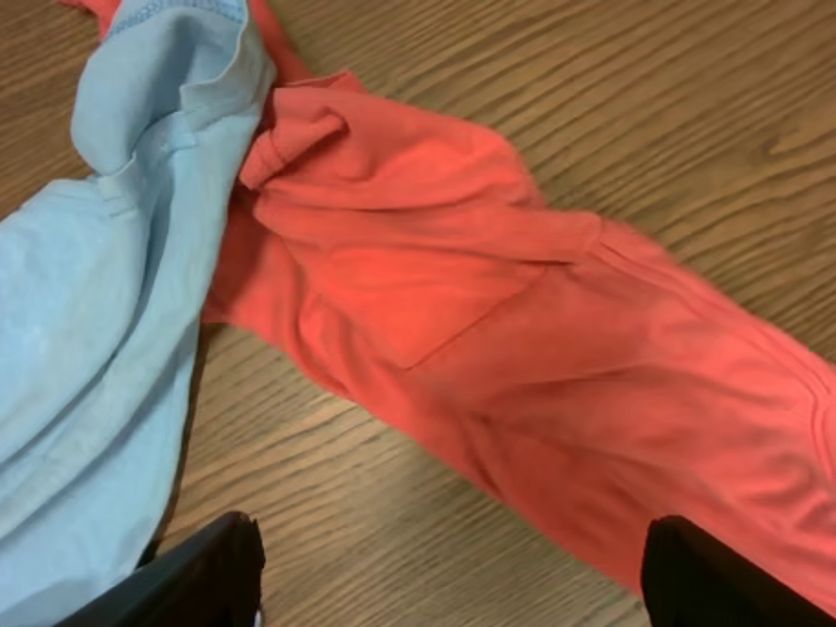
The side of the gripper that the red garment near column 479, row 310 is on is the right.
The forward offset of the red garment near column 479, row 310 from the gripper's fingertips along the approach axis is 20.1 cm.
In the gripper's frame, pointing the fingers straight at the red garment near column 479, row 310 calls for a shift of 1.3 cm right and 4.4 cm down.
